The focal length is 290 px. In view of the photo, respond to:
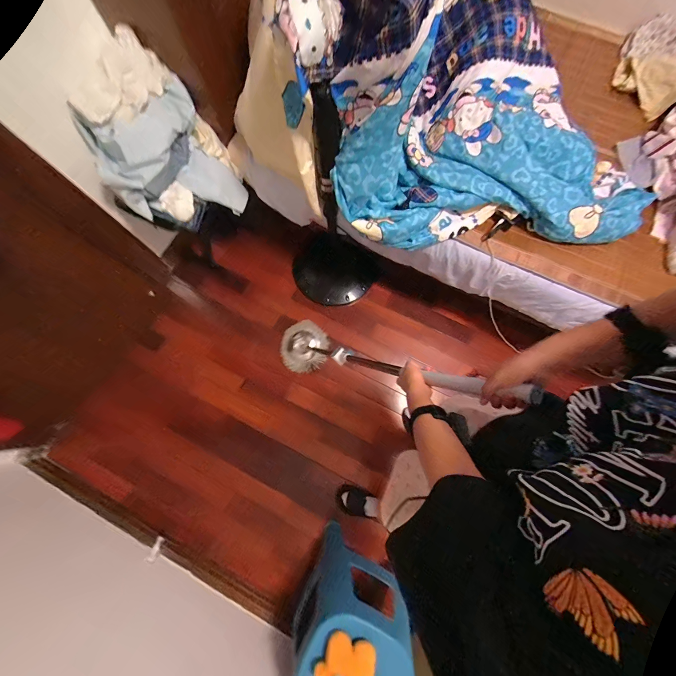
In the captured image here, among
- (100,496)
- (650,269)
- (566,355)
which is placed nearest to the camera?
(566,355)

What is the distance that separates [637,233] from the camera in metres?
1.049

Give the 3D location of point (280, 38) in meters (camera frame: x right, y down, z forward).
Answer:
(-0.118, -0.620, 0.590)

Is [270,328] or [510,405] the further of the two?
[270,328]

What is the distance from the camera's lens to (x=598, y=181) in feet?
3.456

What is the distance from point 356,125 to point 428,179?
12.39 inches

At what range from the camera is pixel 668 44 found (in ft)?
4.095

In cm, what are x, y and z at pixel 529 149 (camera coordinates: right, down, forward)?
(63.0, -61.8, 93.8)

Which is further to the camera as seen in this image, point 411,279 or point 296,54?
point 411,279

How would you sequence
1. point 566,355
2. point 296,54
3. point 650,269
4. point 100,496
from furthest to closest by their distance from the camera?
point 100,496
point 650,269
point 296,54
point 566,355

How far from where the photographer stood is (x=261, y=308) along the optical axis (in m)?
1.659

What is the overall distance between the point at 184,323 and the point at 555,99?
187.3 centimetres

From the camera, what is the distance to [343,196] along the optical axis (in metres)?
0.908

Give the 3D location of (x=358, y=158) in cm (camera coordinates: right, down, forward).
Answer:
(5.9, -52.7, 83.7)

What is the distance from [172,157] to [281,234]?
0.583 meters

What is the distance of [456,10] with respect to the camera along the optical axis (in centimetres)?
99.2

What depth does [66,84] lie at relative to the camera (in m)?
0.824

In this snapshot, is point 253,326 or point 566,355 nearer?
point 566,355

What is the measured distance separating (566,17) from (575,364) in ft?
6.455

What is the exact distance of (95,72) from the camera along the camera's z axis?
0.837 meters

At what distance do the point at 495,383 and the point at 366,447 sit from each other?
1.001 m

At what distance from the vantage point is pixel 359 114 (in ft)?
2.528

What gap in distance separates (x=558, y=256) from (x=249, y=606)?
176.8 cm
